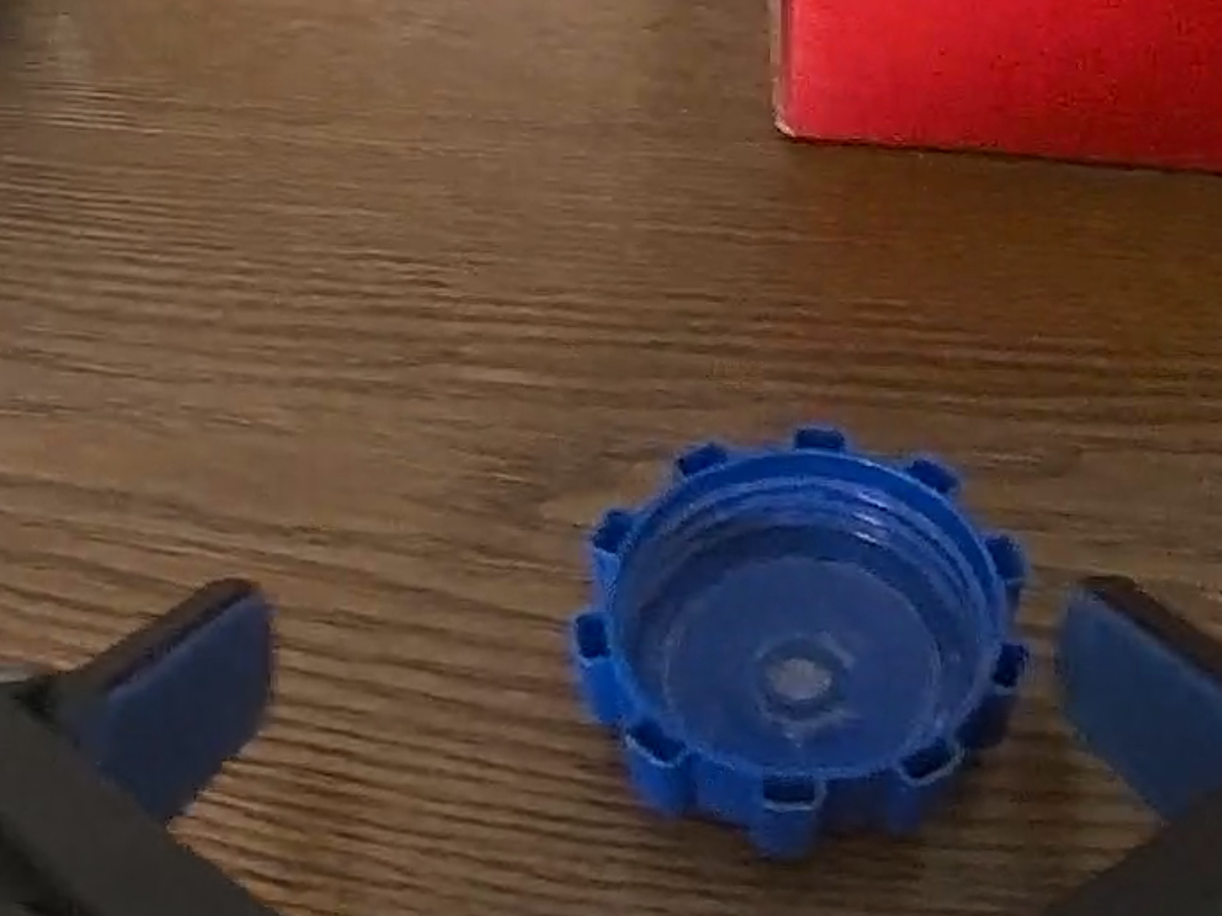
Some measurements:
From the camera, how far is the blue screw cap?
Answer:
160mm
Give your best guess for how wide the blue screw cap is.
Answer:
52mm
